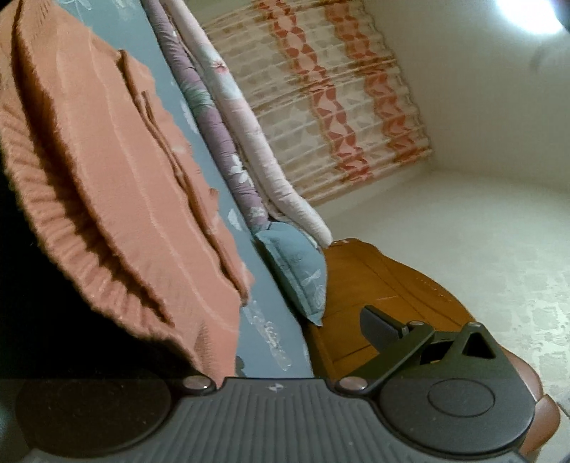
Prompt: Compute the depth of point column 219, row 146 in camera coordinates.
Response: 94.4 cm.

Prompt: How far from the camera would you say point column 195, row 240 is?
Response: 34.2 cm.

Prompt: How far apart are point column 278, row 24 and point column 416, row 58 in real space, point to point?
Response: 147.7 cm.

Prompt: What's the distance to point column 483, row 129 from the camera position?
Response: 172.5 cm.

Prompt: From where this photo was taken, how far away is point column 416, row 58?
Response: 196.7 cm.

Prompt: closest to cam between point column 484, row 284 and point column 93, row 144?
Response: Point column 93, row 144.

